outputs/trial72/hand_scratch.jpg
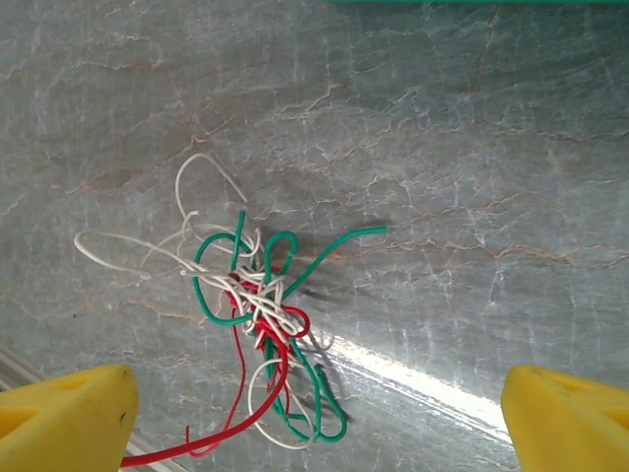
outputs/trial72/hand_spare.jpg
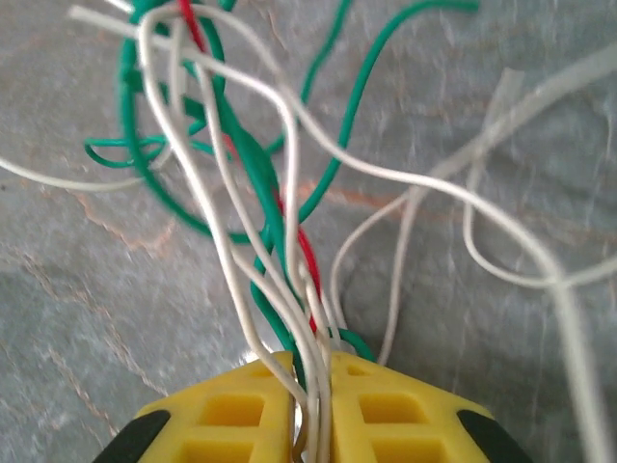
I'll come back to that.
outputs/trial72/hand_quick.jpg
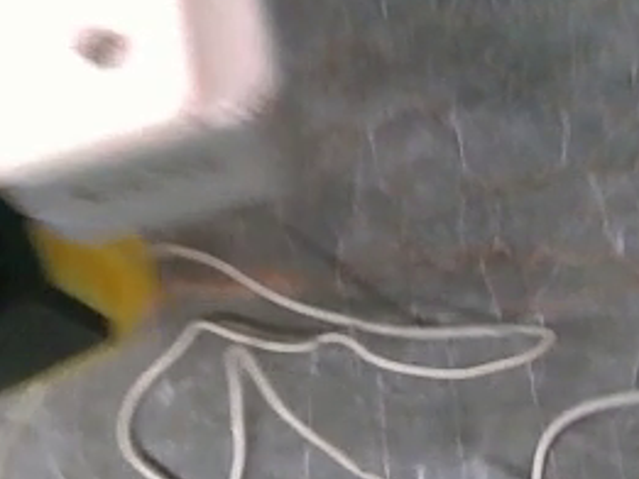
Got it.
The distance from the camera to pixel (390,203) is 22.3 centimeters.
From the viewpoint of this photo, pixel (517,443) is 19.6 centimeters away.
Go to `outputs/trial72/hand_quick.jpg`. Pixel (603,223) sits 20.0 centimeters from the camera.
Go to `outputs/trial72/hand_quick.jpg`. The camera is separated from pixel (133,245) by 22.5 centimeters.
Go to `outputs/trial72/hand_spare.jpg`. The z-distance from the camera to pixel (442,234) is 10.2 centimeters.
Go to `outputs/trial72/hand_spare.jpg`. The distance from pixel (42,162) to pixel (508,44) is 24.7 centimeters.
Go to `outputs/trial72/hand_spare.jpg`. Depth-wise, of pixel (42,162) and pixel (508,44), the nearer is pixel (508,44).
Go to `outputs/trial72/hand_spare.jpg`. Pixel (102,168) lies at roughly 19.0 centimeters from the camera.
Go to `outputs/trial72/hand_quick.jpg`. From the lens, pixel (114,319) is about 20.3 centimeters away.
